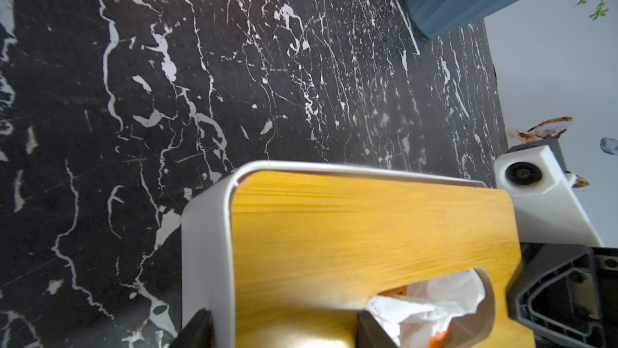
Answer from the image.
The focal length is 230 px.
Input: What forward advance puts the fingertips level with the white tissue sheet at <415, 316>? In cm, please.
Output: 0.8 centimeters
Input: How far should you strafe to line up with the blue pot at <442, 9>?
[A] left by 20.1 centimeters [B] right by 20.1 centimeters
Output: B
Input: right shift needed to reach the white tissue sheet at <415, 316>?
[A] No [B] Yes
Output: B
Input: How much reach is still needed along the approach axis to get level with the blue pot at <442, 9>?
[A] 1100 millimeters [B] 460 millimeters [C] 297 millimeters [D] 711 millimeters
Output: C
